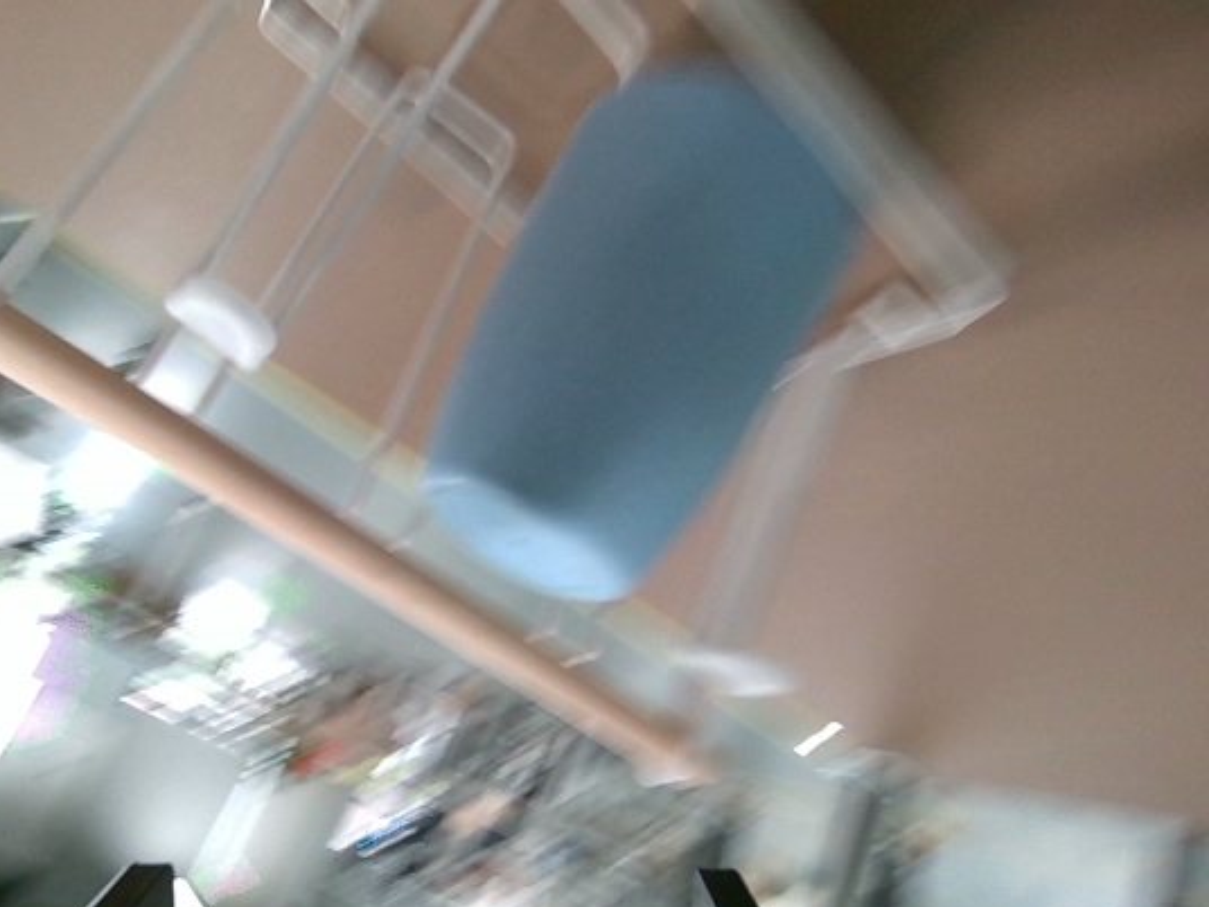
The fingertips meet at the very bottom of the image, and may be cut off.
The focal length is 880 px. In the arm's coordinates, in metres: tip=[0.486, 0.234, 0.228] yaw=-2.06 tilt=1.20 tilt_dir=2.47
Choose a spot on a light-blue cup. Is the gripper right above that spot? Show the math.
Light-blue cup: at (646, 339)
Where the gripper would land: (809, 43)
Gap right in the image: about -0.008 m
Gap up in the image: about -0.004 m
Image right, in the arm's axes = (cos(yaw), sin(yaw)) = (cos(-2.06), sin(-2.06)) = (-0.470, -0.883)
Image up, in the arm's axes = (-sin(yaw), cos(yaw)) = (0.883, -0.470)
Move = gap right * image right + gap up * image up = -0.008 * (-0.470, -0.883) + (-0.004) * (0.883, -0.470) = (0.000, 0.009) m
Target = tip + move = (0.486, 0.234) + (0.000, 0.009) = (0.486, 0.243) m
Distance to move = sqrt(0.000^2 + 0.009^2) = 0.009 m
Lined up (within 0.02 m)? 0.009 < 0.02, so yes
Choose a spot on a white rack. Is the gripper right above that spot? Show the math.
White rack: at (377, 136)
Where the gripper would land: (809, 43)
Gap right in the image: about -0.139 m
Gap up in the image: about -0.089 m
Image right, in the arm's axes = (cos(yaw), sin(yaw)) = (cos(-2.06), sin(-2.06)) = (-0.470, -0.883)
Image up, in the arm's axes = (-sin(yaw), cos(yaw)) = (0.883, -0.470)
Move = gap right * image right + gap up * image up = -0.139 * (-0.470, -0.883) + (-0.089) * (0.883, -0.470) = (-0.013, 0.165) m
Target = tip + move = (0.486, 0.234) + (-0.013, 0.165) = (0.473, 0.399) m
Distance to move = sqrt((-0.013)^2 + 0.165^2) = 0.166 m
Lined up (within 0.02 m)? 0.166 >= 0.02, so no
